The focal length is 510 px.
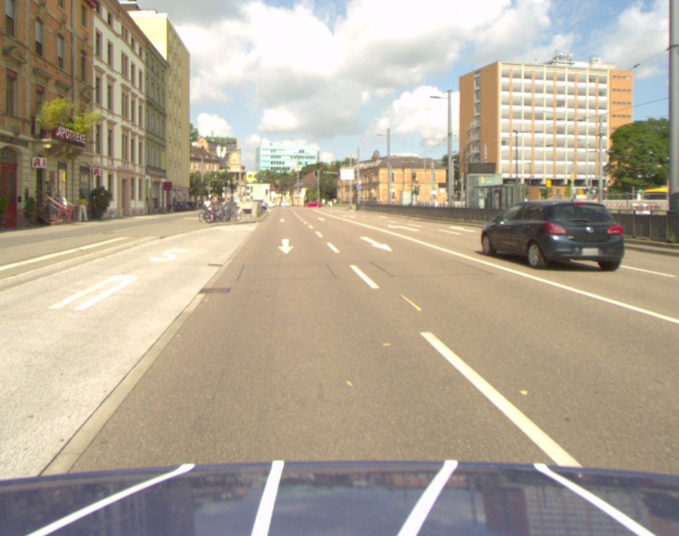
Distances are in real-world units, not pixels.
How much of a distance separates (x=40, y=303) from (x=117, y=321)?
67.9 inches

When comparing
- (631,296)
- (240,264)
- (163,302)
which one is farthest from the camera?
(240,264)

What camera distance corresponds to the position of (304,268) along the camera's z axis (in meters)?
12.7

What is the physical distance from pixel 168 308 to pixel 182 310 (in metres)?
0.23

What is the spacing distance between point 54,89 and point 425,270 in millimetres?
25341

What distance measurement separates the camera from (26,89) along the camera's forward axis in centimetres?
2315

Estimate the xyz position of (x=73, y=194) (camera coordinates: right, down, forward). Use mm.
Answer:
(-16829, -4538, 29843)

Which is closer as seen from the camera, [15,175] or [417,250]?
[417,250]

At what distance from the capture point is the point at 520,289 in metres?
9.68

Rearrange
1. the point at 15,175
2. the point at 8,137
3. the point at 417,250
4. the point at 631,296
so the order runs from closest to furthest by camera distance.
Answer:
the point at 631,296 < the point at 417,250 < the point at 8,137 < the point at 15,175

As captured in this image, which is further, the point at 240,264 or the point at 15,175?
the point at 15,175

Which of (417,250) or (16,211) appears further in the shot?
(16,211)

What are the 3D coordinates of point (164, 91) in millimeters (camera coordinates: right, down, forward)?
(-19790, -19510, 52984)

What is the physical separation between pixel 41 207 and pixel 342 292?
24.0 m

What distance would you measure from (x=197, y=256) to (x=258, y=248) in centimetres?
328

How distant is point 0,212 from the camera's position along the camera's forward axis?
2116 cm

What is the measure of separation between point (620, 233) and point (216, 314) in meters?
7.25

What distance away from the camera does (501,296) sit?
913cm

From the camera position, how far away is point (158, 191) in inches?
2071

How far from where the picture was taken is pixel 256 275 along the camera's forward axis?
11126mm

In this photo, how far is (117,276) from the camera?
1025cm

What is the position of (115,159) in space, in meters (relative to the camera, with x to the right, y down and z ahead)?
(-17.75, -8.49, 37.57)

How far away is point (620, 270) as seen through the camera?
9.84m
